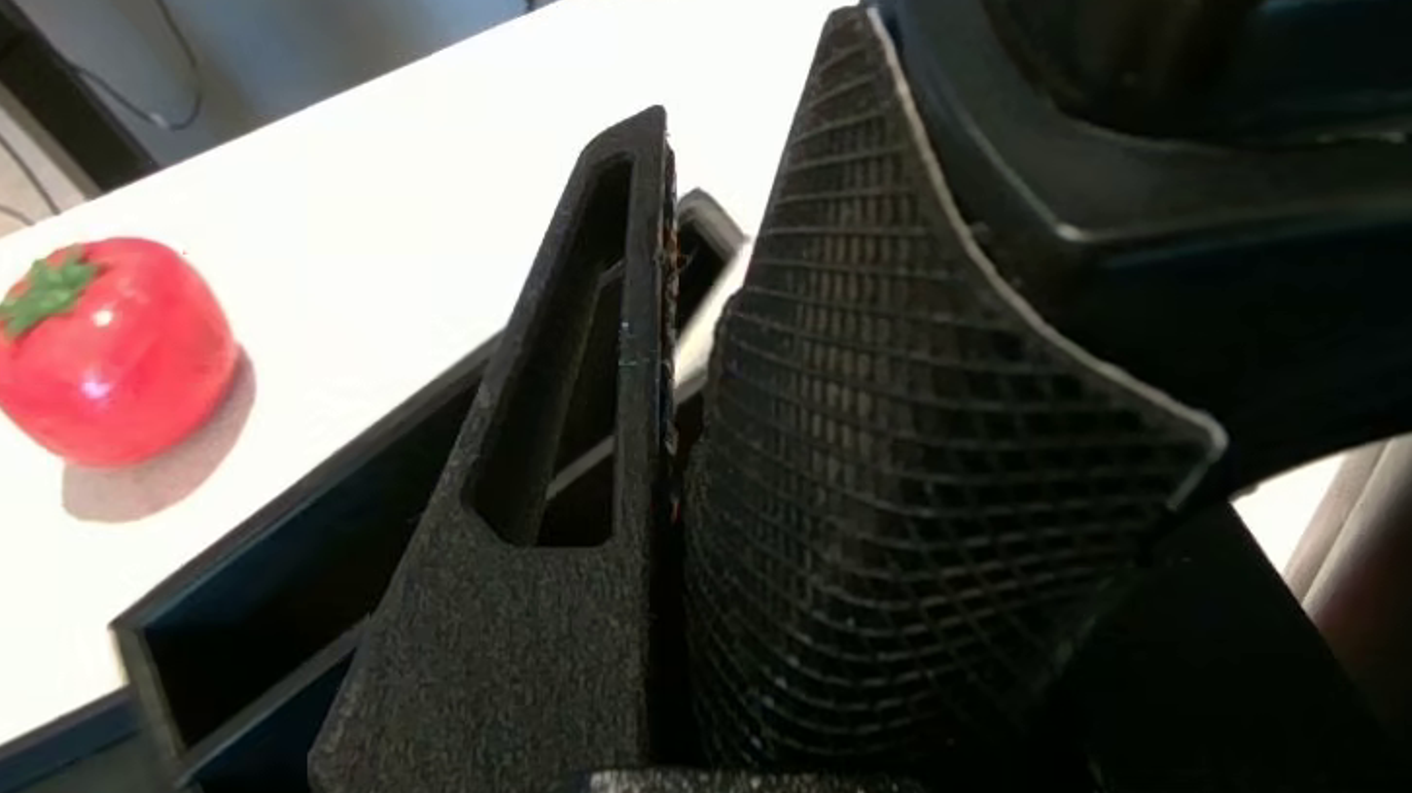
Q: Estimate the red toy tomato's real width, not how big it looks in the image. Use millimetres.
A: 73 millimetres.
